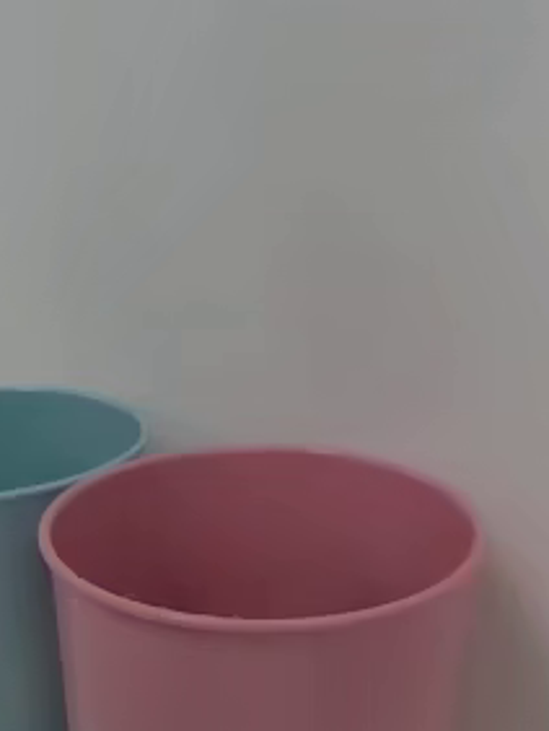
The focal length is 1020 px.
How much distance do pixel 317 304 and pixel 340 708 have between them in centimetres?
19.7

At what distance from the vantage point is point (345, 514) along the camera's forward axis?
1.453 feet

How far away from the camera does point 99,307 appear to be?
1.795 feet

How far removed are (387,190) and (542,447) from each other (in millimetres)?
120

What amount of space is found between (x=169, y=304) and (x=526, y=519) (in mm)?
205

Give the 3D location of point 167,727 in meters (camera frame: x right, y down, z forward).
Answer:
(-0.035, 0.118, 0.319)

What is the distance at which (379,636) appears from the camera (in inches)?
12.30

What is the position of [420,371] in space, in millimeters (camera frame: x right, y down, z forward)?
(61, 4, 433)

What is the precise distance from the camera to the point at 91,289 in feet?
1.795

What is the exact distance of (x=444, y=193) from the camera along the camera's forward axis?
1.354 feet

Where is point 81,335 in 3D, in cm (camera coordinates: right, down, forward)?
(-10.5, -1.5, 55.9)

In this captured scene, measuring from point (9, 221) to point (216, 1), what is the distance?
0.187 meters

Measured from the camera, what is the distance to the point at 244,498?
0.452m

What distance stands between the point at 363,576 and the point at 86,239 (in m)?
0.232

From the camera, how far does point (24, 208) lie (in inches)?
22.35

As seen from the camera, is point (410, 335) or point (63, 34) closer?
point (410, 335)

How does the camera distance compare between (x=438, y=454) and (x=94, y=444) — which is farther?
(x=94, y=444)

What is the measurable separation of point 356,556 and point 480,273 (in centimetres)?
13.0

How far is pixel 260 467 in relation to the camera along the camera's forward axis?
0.452 meters

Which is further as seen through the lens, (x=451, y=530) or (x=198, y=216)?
(x=198, y=216)

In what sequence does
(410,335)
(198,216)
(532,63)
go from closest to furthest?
(532,63) < (410,335) < (198,216)

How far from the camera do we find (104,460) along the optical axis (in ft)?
1.707

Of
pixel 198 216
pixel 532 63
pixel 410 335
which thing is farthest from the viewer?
pixel 198 216
